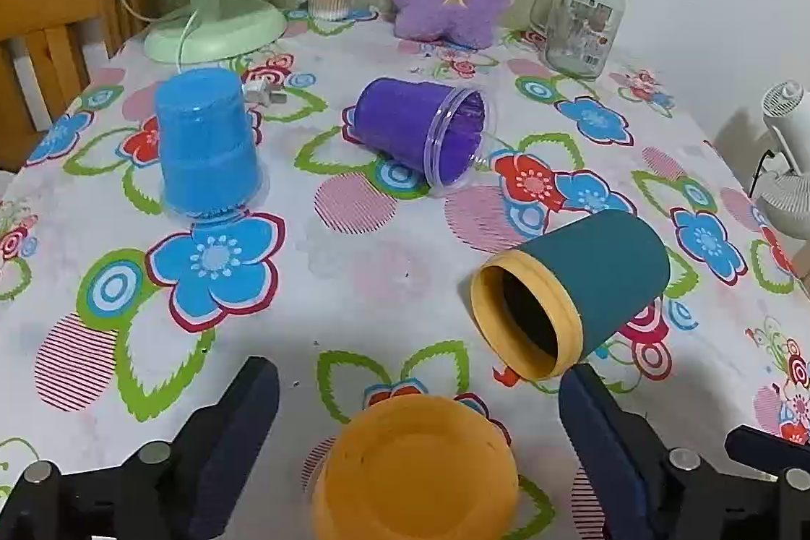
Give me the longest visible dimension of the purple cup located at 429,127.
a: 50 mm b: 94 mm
b
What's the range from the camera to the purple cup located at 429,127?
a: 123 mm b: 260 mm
b
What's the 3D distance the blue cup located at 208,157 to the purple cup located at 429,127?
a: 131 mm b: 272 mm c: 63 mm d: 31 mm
a
